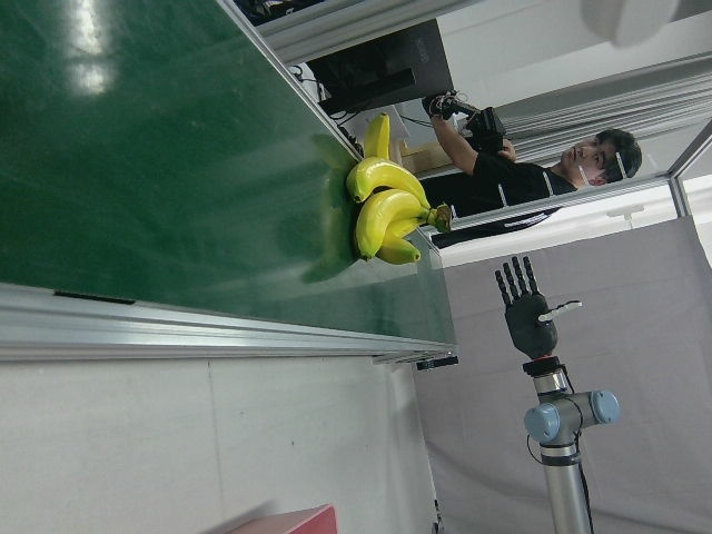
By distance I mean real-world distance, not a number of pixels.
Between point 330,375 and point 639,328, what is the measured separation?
1038mm

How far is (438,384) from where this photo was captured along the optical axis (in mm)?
1727

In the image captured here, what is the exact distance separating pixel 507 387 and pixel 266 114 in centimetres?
143.9

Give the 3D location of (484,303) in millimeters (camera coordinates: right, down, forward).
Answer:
(425, 122, 1719)

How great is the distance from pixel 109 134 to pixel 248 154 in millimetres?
158

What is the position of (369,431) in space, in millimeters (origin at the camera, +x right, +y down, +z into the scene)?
(29, 382, 1192)

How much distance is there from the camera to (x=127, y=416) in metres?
0.50

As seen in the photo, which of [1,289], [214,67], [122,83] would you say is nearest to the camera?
[1,289]

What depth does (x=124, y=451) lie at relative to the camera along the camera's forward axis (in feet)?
1.60

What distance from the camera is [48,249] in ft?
0.65

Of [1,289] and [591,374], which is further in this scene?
[591,374]

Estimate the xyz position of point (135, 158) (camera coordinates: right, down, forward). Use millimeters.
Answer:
(-112, -54, 257)

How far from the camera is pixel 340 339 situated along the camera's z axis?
1.766ft

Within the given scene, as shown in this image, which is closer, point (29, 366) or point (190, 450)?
point (29, 366)

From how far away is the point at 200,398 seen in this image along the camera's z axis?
0.62 metres

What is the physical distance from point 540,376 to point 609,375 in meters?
0.41

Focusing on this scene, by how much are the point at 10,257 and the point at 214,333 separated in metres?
0.13

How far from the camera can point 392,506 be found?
1246 mm

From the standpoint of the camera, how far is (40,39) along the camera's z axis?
0.21 metres

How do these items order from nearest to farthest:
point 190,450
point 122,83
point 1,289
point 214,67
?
1. point 1,289
2. point 122,83
3. point 214,67
4. point 190,450

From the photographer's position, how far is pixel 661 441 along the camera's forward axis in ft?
4.88

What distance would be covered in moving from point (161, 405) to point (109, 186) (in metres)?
0.38

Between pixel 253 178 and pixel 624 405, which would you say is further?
pixel 624 405
